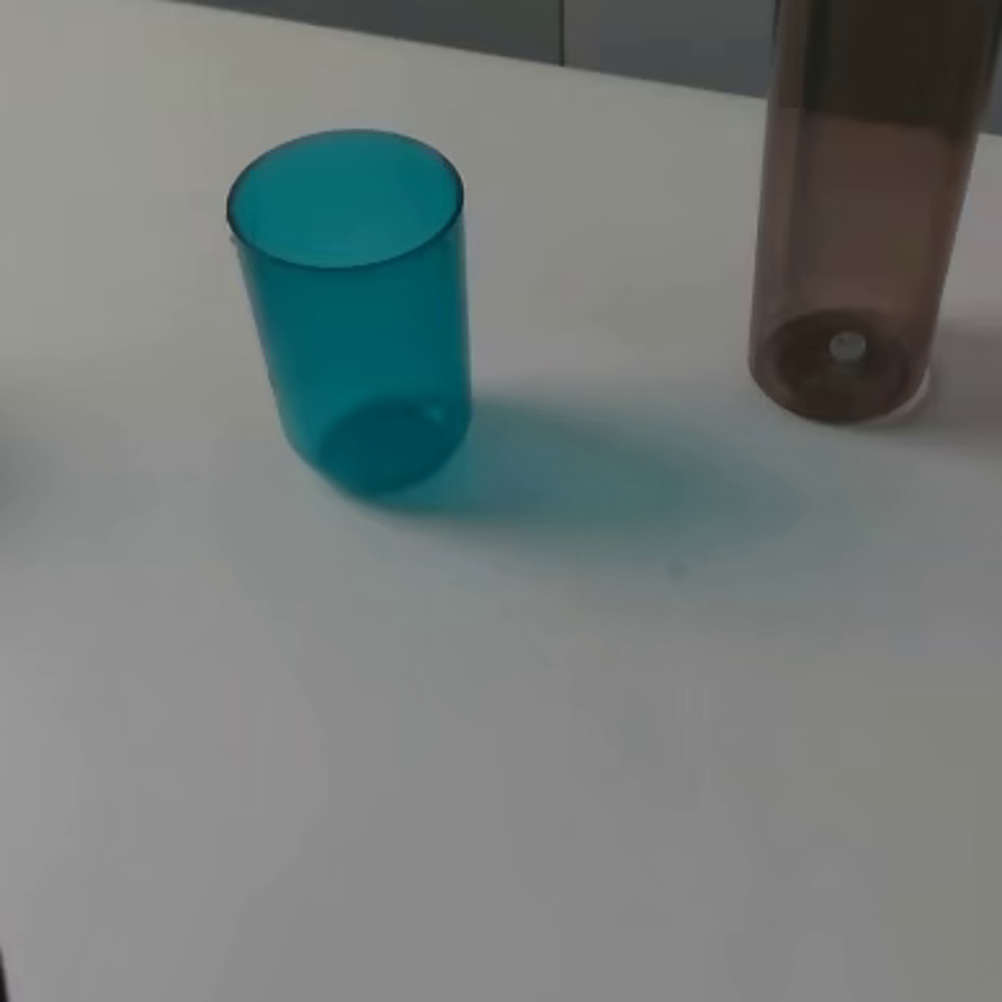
If things can only be pushed rightward in the camera's view, which of the bottle at (887, 27) or the cup should be pushed to widen the gap between them? Return JSON.
=> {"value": "the bottle"}
In normalised coordinates running from -1 at the left edge to +1 at the right edge, is the cup's horizontal coordinate positive or negative? Return JSON.
=> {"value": "negative"}
If the image were mistakenly rotated 180 degrees, which side of centre would the bottle at (887, 27) land on, left or right? Return JSON.
=> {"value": "left"}
